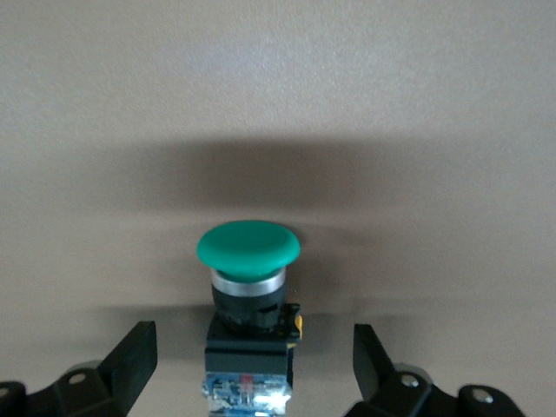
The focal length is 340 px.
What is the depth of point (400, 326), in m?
0.153
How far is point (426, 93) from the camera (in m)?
0.128
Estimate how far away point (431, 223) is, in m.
0.140
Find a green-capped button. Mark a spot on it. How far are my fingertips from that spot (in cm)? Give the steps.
Where the fingertips would meet: at (258, 332), depth ≈ 16.4 cm
Green-capped button: at (246, 249), depth ≈ 12.5 cm
Ahead = object depth − fingertip depth = 12.5 − 16.4 = -3.9 cm
Right of the fingertips ≈ -0.2 cm
Down from the fingertips ≈ -4.5 cm
Total distance = √(ahead² + right² + down²) = √((-3.9)² + (-0.2)² + (-4.5)²) = 6.0 cm
